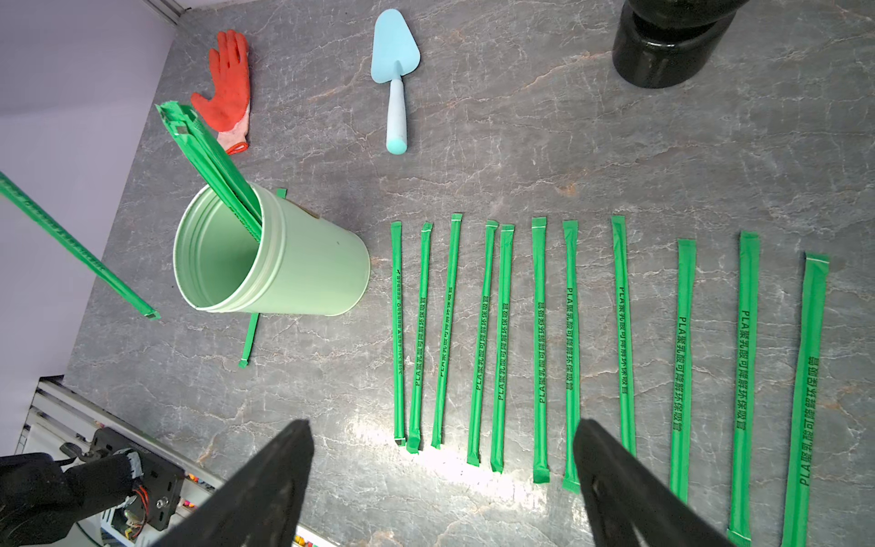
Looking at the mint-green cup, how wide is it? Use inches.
around 4.0 in
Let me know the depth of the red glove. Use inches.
around 20.3 in
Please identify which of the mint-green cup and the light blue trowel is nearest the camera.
the mint-green cup
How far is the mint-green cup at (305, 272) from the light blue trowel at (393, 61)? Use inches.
around 11.8 in
